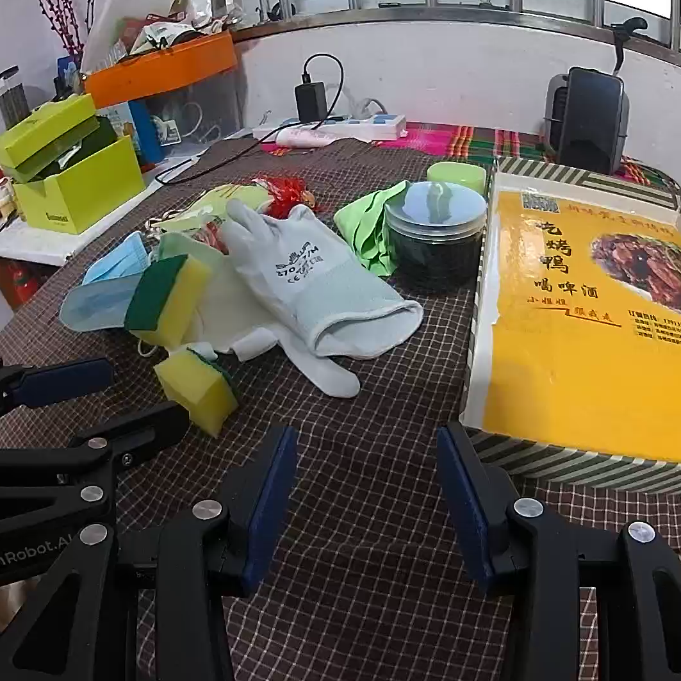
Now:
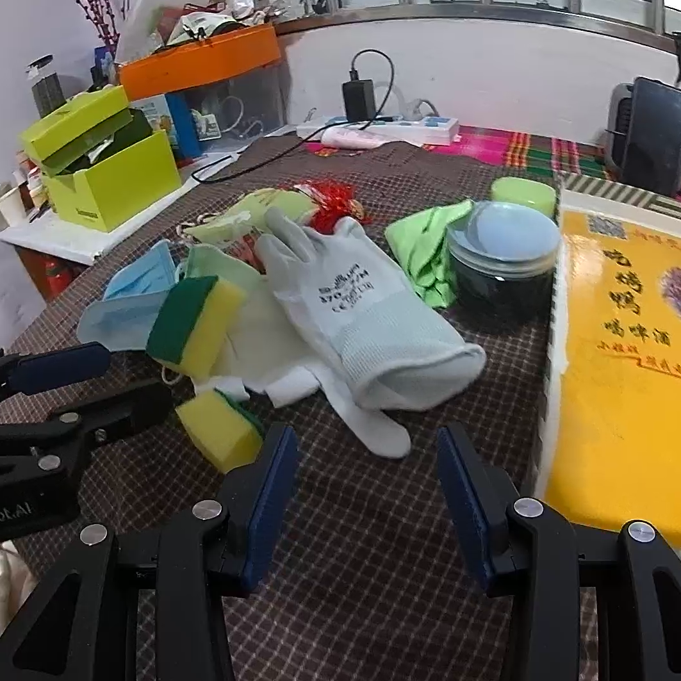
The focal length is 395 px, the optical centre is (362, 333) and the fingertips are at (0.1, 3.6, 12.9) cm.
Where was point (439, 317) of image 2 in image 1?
[382, 282]
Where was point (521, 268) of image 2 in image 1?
[450, 232]
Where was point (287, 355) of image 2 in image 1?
[249, 320]
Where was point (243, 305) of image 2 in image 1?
[210, 281]
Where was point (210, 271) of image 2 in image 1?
[180, 252]
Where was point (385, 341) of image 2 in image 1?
[334, 302]
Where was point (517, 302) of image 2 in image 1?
[451, 265]
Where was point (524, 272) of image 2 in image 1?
[452, 236]
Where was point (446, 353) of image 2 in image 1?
[387, 308]
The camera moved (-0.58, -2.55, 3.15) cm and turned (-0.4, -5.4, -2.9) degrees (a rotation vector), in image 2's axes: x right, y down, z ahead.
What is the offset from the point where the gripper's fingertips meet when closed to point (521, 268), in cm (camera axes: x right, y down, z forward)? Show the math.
Same point in image 1: (450, 232)
Lens distortion: small
Without the rotation = (450, 232) rotated by (0.4, 5.4, 2.9) degrees = (495, 232)
Shift in y = 232 − 268 = -36 px
Pixels from centre = 232 − 333 = -101 px
Depth = (focal length × move down − pixels from centre × move ahead) / shift = (395 × (-2.55) − (-101) × 3.15) / (-36) = (-1007.25 − (-318.15)) / (-36) = -689.1 / (-36) = 19.1 cm
Right of the camera ≈ 8.3 cm
Down from the camera ≈ -3.4 cm
From the fingertips = (right, down, depth) − fingertips = (8.3, -3.4, 19.1) − (0.1, 3.6, 12.9) = (8.2, -7.0, 6.2) cm
Between the fingers? no
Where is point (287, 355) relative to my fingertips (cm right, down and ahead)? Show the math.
Same point in image 1: (249, 320)
Lens distortion: small
Without the rotation = (249, 320) rotated by (0.4, 5.4, 2.9) degrees = (289, 313)
Shift in y = 313 − 355 = -42 px
Pixels from centre = 313 − 333 = -20 px
Depth = (focal length × move down − pixels from centre × move ahead) / shift = (395 × (-2.55) − (-20) × 3.15) / (-42) = (-1007.25 − (-63)) / (-42) = -944.25 / (-42) = 22.5 cm
Right of the camera = (x − centre x) × depth / focal length = (287 − 362) × 22.5 / 395 = -4.3 cm
Down from the camera = (y − centre y) × depth / focal length = (355 − 333) × 22.5 / 395 = 1.3 cm
From the fingertips = (right, down, depth) − fingertips = (-4.3, 1.3, 22.5) − (0.1, 3.6, 12.9) = (-4.4, -2.3, 9.6) cm
Between the fingers? no
